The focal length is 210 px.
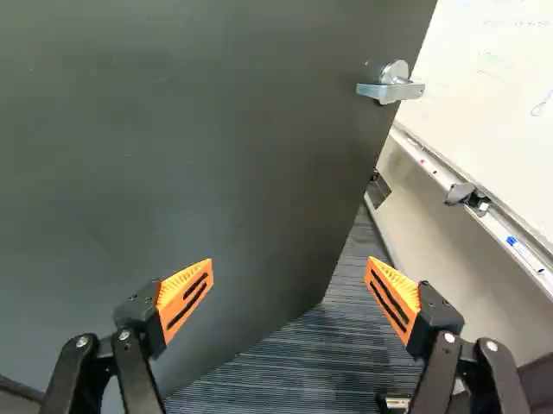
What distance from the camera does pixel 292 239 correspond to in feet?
1.990

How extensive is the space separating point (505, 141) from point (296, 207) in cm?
71.8

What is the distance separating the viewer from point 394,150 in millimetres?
1561

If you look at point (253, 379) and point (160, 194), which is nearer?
point (160, 194)

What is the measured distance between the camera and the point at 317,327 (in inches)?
39.42

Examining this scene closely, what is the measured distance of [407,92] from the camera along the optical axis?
1.343ft

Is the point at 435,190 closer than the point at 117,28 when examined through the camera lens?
No

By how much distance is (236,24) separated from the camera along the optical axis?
0.820 ft

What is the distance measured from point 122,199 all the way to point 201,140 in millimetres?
141

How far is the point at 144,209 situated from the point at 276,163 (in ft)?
0.792

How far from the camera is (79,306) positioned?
1.130ft

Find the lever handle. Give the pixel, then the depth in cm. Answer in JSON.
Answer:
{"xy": [390, 90], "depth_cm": 38.3}

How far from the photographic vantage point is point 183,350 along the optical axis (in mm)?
612

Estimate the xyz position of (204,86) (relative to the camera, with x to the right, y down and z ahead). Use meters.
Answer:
(-0.103, -0.170, 0.270)

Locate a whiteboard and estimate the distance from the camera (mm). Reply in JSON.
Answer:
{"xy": [498, 85], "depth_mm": 660}

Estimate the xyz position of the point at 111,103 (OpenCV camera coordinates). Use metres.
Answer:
(-0.193, -0.127, 0.229)

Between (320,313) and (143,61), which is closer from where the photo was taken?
(143,61)

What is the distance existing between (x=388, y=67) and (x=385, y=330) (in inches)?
43.42

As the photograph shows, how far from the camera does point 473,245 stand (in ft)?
2.742

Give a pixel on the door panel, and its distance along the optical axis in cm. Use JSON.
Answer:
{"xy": [173, 129], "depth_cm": 27.9}
